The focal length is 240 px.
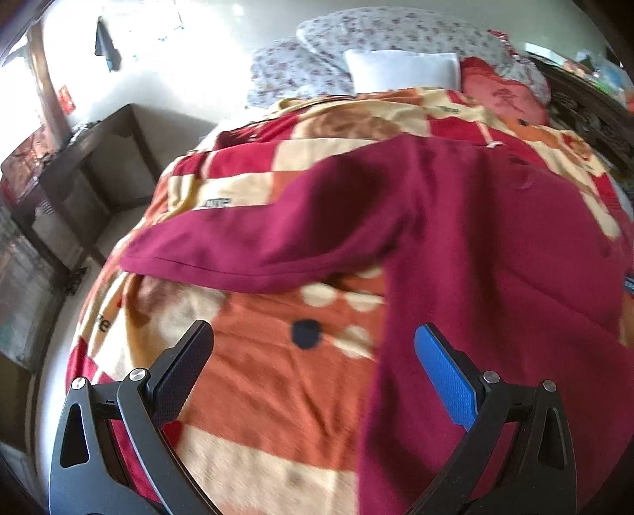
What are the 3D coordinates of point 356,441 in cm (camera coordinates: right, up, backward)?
(3.1, -13.2, -13.8)

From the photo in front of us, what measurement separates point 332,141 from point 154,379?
332mm

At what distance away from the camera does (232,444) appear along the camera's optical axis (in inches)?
5.63

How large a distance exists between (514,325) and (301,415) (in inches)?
7.65

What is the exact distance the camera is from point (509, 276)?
0.176m

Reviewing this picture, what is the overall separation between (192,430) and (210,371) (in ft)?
0.193

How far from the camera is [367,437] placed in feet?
0.437

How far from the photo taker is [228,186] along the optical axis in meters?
0.322

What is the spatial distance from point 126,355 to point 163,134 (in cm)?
160.7

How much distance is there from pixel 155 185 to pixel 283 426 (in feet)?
6.211

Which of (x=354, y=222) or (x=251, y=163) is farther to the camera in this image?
(x=251, y=163)

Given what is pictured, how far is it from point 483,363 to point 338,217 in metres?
0.185

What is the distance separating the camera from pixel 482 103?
22.35 inches

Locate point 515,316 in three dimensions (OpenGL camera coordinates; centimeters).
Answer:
(17.9, -5.1, -15.7)

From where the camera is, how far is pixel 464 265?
172 millimetres

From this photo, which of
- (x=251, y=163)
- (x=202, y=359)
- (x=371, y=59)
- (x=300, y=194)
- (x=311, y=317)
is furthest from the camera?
(x=371, y=59)

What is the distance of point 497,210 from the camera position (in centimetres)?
21.8

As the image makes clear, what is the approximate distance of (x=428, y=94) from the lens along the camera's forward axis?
1.419ft

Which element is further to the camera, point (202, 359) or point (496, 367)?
point (496, 367)

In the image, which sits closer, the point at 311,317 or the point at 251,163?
the point at 311,317

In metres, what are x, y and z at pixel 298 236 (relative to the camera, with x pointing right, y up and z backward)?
(-0.013, 0.021, -0.220)

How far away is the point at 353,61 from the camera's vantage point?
622mm

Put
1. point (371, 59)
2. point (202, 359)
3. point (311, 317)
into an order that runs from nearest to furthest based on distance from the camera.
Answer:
point (202, 359), point (311, 317), point (371, 59)
